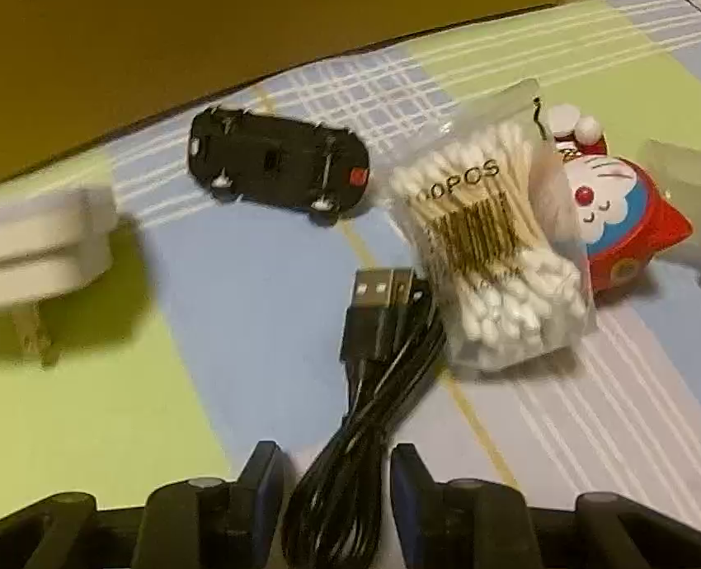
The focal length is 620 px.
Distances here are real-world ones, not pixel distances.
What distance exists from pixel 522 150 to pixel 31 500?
7.29 inches

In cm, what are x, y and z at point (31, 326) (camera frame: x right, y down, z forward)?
(-10.4, 1.3, 18.1)

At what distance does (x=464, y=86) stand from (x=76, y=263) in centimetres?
18.5

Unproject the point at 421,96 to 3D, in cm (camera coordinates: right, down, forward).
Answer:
(3.1, -8.2, 25.8)

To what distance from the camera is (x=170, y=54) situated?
0.22 metres

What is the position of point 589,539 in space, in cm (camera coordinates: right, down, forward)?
(3.7, 3.8, 8.3)

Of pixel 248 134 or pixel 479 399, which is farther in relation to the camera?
pixel 248 134

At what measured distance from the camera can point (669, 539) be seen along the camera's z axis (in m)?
0.08

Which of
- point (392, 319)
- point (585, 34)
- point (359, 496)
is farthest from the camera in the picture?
point (585, 34)

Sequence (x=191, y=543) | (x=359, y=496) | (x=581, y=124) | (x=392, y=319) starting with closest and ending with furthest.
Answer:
(x=191, y=543) → (x=359, y=496) → (x=392, y=319) → (x=581, y=124)

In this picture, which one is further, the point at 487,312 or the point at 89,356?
the point at 89,356

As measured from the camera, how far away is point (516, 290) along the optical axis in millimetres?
164

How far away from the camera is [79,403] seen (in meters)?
0.18

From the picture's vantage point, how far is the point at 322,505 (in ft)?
0.48

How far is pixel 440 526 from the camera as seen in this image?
3.79 inches

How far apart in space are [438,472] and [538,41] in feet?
0.74

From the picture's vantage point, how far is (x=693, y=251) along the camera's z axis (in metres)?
0.22

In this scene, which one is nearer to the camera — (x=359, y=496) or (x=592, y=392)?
(x=359, y=496)

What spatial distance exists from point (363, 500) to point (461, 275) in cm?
6.8

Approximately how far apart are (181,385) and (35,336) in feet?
0.17

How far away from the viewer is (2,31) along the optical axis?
0.17m

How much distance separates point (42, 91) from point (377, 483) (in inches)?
7.10

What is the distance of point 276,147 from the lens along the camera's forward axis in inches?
8.19
